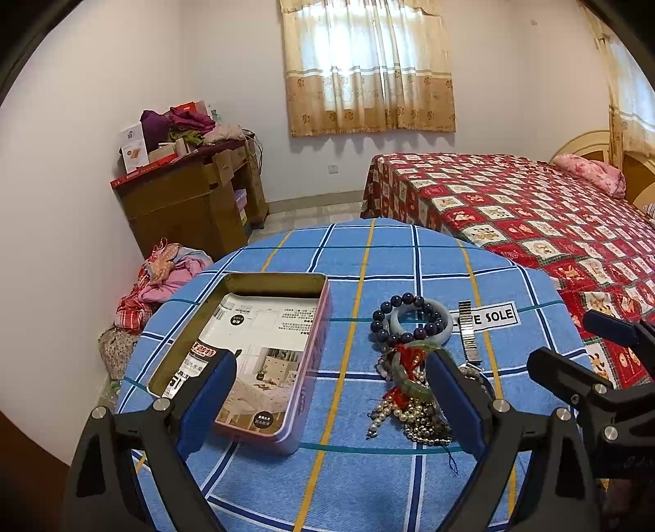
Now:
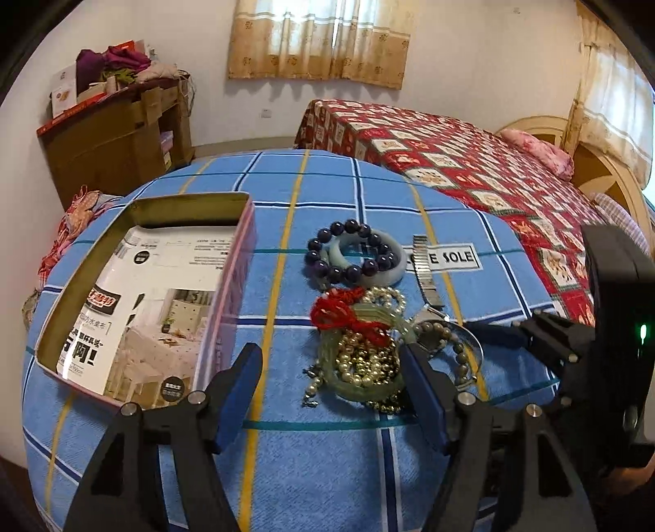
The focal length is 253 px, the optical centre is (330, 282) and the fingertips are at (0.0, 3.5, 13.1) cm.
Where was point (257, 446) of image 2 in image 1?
[323, 462]
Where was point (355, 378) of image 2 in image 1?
[402, 416]
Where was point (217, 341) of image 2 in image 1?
[302, 388]
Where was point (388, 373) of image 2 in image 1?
[426, 413]
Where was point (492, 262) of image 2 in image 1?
[530, 317]
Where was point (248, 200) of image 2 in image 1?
[325, 280]
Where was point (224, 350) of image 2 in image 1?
[306, 394]
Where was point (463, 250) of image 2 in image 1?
[504, 308]
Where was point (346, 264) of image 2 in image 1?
[402, 331]
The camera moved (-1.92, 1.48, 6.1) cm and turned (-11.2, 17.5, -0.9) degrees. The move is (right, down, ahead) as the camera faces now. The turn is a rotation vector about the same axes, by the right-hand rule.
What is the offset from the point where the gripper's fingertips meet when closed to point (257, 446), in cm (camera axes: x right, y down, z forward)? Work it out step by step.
Match in image 1: (323, 462)
Lens distortion: too large to triangulate
Depth ≈ 11.9 cm
Right of the camera ≈ -4.2 cm
Down from the camera ≈ 9.5 cm
Offset = (right, down, depth) - fingertips = (-4.2, 9.5, 11.9) - (0.0, 3.5, 13.1) = (-4.2, 6.0, -1.2) cm
Between the fingers? no
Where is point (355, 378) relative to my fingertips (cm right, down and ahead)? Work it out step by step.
Match in image 1: (402, 416)
Lens distortion: too large to triangulate
Depth ≈ 14.4 cm
Right of the camera ≈ 1.5 cm
Down from the camera ≈ 5.8 cm
Offset = (right, down, depth) - fingertips = (1.5, 5.8, 14.4) - (0.0, 3.5, 13.1) = (1.5, 2.3, 1.3) cm
Between the fingers? no
